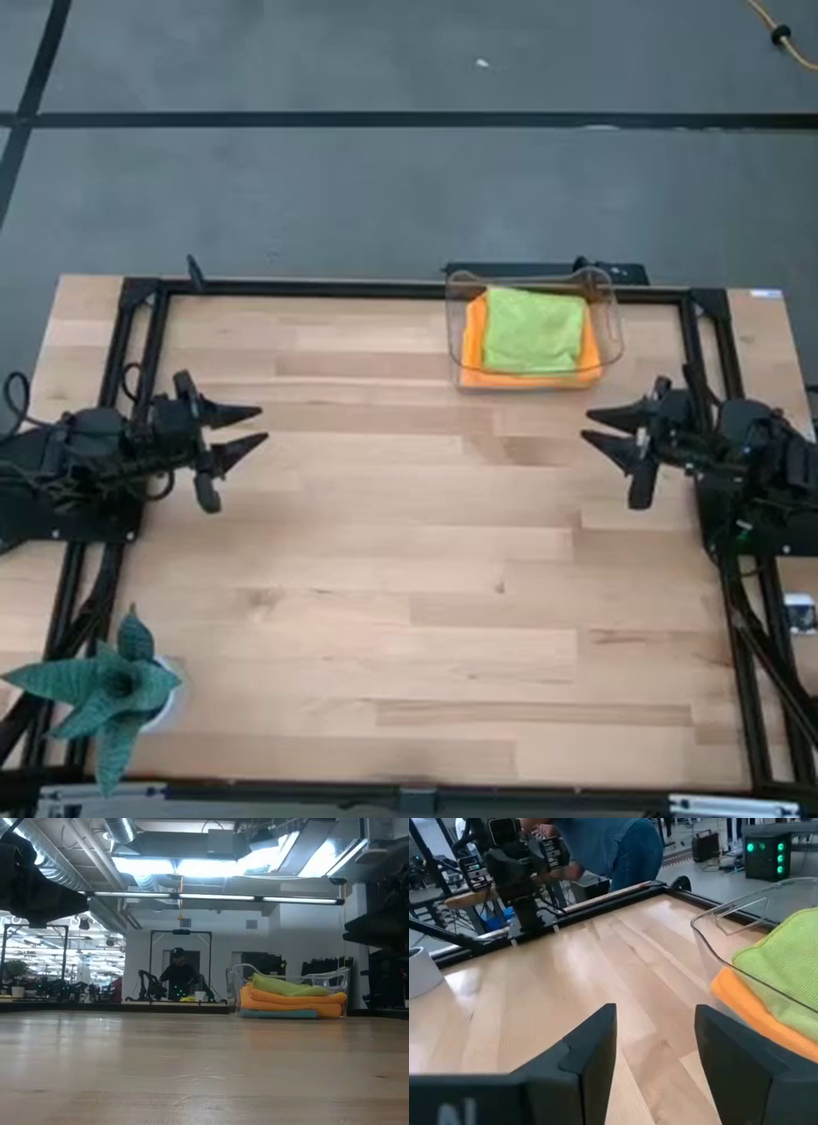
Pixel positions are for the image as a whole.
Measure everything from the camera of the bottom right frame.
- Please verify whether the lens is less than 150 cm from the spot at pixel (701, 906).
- Yes.
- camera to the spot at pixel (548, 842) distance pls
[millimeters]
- 537 mm, roughly.
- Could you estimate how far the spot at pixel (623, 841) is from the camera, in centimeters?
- Estimated at 100.6 cm.
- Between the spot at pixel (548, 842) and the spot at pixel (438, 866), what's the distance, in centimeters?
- Close to 209.6 cm.
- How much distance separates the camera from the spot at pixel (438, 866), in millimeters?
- Looks like 2179 mm.
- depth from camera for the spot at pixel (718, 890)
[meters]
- The depth is 3.185 m.
